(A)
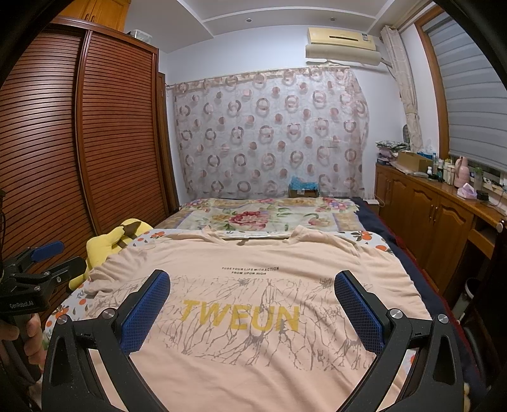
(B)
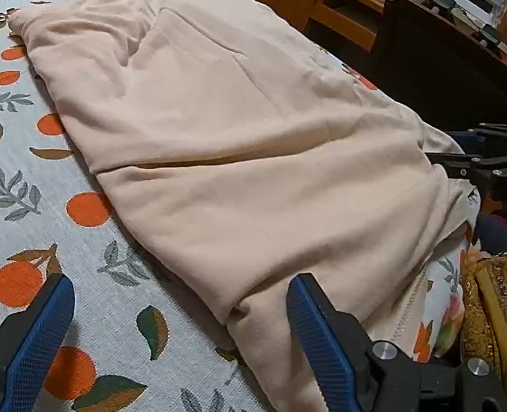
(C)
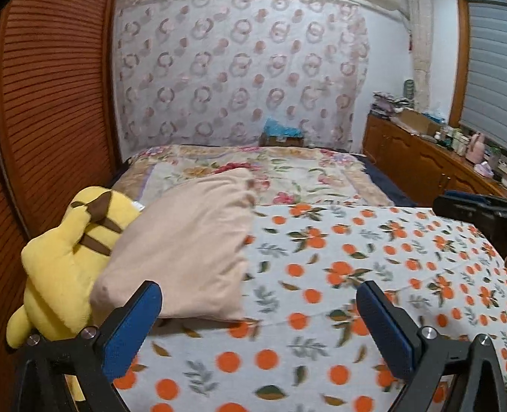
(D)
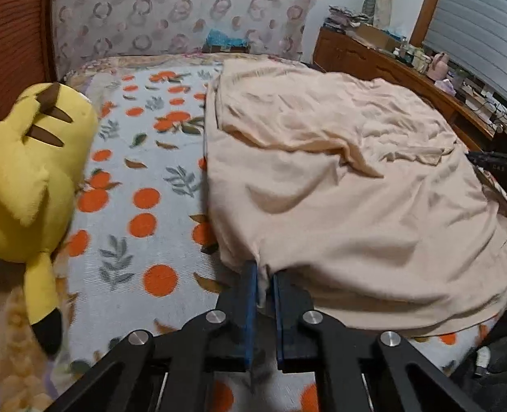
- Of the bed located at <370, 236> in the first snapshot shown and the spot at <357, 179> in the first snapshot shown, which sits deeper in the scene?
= spot at <357, 179> in the first snapshot shown
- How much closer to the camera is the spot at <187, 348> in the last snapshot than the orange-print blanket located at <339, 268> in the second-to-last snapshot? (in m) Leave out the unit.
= 0.21
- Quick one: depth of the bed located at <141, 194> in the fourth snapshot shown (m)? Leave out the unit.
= 0.18
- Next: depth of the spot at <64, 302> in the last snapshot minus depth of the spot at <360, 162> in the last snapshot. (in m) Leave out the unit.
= -0.12
